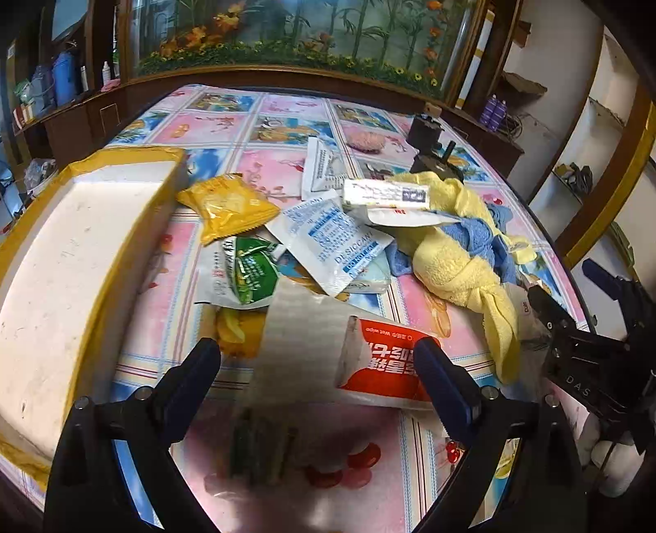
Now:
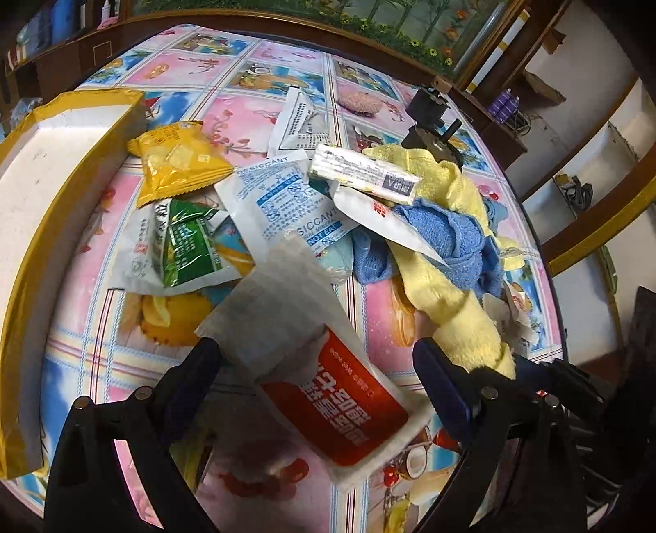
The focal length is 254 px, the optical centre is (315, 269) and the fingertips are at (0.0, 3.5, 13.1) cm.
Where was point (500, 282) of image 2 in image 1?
[514, 272]
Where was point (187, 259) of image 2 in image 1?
[259, 282]
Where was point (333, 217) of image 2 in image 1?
[370, 238]
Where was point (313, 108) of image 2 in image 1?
[331, 153]
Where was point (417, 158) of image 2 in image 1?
[425, 179]
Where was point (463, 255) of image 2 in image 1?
[476, 248]
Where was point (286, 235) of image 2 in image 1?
[338, 256]
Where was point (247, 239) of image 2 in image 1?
[304, 263]
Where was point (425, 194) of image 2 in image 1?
[437, 207]
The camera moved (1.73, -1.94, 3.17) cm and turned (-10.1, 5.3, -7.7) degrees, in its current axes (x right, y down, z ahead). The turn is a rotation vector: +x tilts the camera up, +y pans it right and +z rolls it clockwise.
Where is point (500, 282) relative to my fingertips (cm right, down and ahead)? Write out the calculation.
In image 1: (514, 272)
Lens distortion: too large to triangulate
Depth ≈ 19.1 cm
Right of the camera ≈ 17.4 cm
Down from the camera ≈ 1.2 cm
Offset = (right, down, depth) − fingertips = (17.4, 1.2, 19.1) − (0.0, 3.5, 13.1) = (17.4, -2.3, 6.0) cm
Would the fingertips close on that exact spot? no
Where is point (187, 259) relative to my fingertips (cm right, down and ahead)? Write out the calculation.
In image 1: (259, 282)
Lens distortion: too large to triangulate
Depth ≈ 11.7 cm
Right of the camera ≈ -6.5 cm
Down from the camera ≈ -0.5 cm
Offset = (right, down, depth) − fingertips = (-6.5, -0.5, 11.7) − (0.0, 3.5, 13.1) = (-6.5, -4.0, -1.4) cm
Would the fingertips close on that exact spot? no
